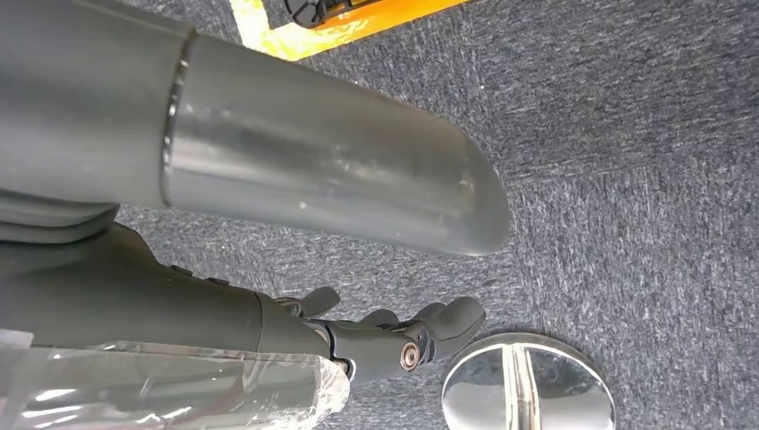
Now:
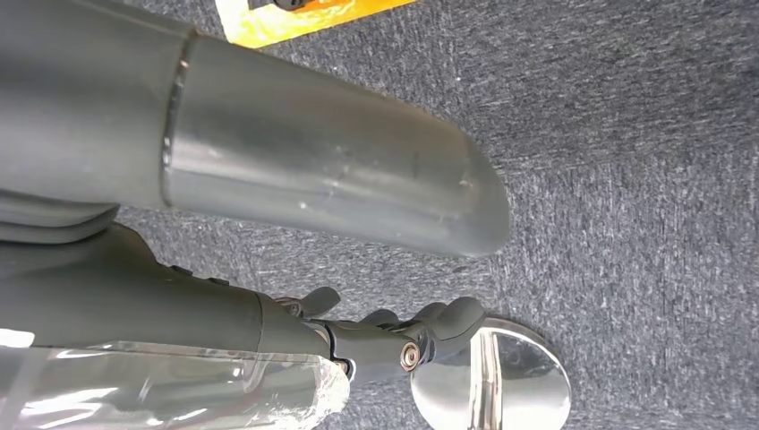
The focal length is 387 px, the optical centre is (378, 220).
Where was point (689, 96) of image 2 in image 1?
[729, 92]
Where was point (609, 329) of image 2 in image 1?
[653, 342]
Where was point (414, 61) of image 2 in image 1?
[436, 71]
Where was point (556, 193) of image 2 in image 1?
[589, 200]
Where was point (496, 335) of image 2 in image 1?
[529, 351]
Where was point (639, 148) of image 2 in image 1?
[676, 149]
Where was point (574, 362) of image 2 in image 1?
[616, 378]
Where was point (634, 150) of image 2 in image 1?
[671, 152]
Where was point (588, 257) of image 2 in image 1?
[626, 266]
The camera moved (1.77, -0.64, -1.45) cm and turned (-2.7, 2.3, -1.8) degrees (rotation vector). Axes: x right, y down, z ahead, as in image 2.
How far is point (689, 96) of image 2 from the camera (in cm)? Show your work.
Same point in image 1: (729, 92)
Lens distortion: small
With the camera's turn undone = (729, 92) rotated by (2.7, -2.3, 1.8) degrees = (711, 87)
Shift in x = 711 − 689 = 22 px
Pixels from centre = 711 − 378 = 333 px
Depth = (focal length × move right − pixels from centre × move ahead) ÷ shift = (387 × 1.77 − 333 × (-1.45)) ÷ 22 = (684.99 − (-482.85)) ÷ 22 = 1167.84 ÷ 22 = 53.1 cm
